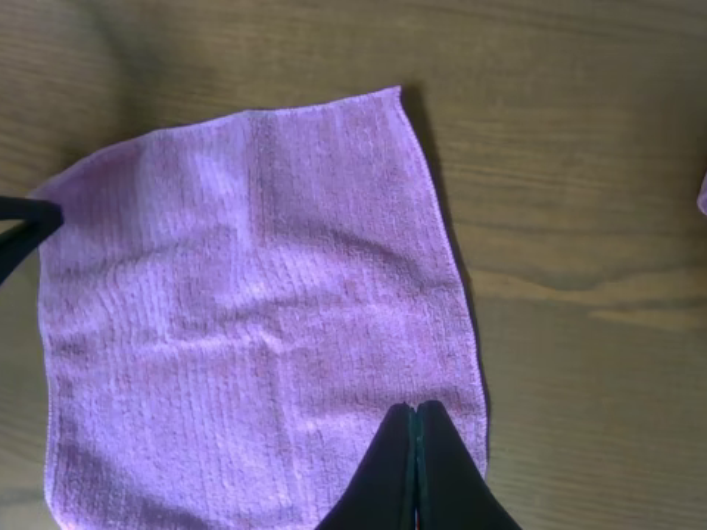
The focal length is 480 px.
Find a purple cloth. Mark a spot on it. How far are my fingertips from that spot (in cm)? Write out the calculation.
Where the fingertips would meet: pixel (408, 438), depth ≈ 9.5 cm
Purple cloth: pixel (255, 315), depth ≈ 33.6 cm
Ahead = object depth - fingertip depth = 33.6 - 9.5 = 24.1 cm
Right of the fingertips ≈ -10.8 cm
Down from the fingertips ≈ 0.2 cm
Total distance = √(ahead² + right² + down²) = √(24.1² + (-10.8)² + 0.2²) = 26.4 cm
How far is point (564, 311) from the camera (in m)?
0.317
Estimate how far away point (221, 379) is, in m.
0.334
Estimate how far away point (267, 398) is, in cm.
32.9
